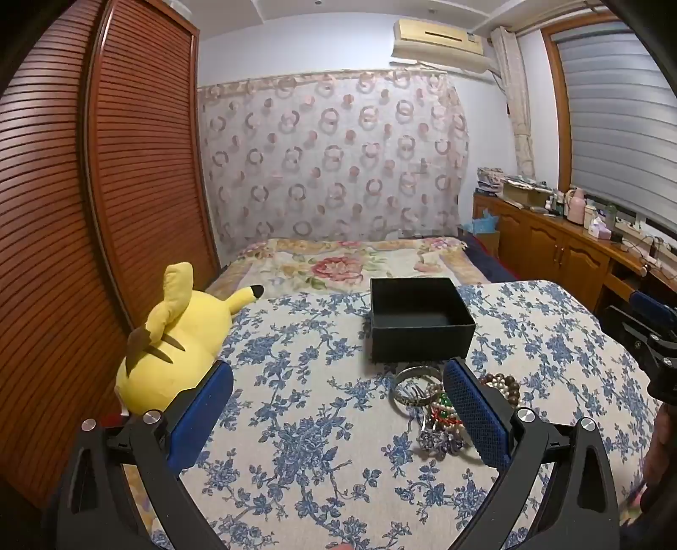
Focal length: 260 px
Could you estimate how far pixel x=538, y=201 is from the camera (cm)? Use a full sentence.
As far as I can tell, pixel x=538, y=201 is 139 cm from the camera.
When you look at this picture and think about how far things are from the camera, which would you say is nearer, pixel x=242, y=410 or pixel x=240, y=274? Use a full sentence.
Comparing how far pixel x=242, y=410 and pixel x=240, y=274 are from the camera, the nearer is pixel x=242, y=410.
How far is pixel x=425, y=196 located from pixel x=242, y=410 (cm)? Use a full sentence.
The distance from pixel x=425, y=196 to pixel x=242, y=410 is 224 cm.
